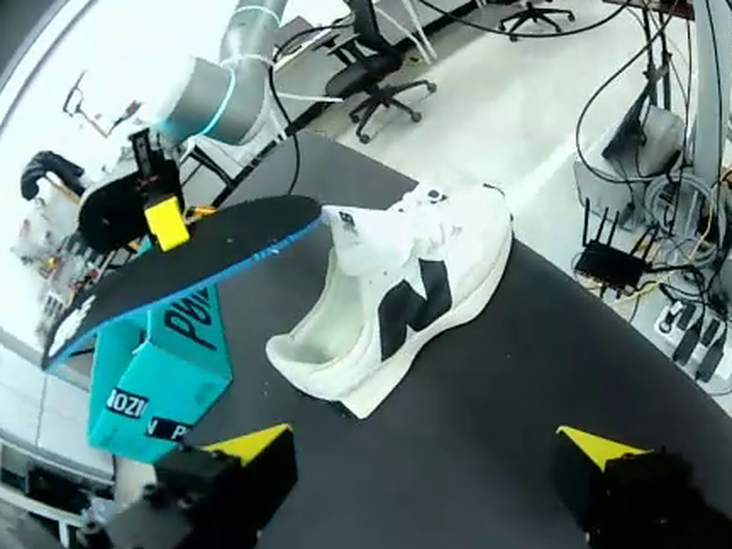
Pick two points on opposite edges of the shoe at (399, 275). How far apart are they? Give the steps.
Real size ≈ 23.3 cm
Edges: (345, 404), (435, 190)
Size in the image = √((435 − 345)² + (404 − 190)²) = 232 px
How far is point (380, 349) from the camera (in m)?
0.32
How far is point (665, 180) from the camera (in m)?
0.77
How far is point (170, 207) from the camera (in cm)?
20.2
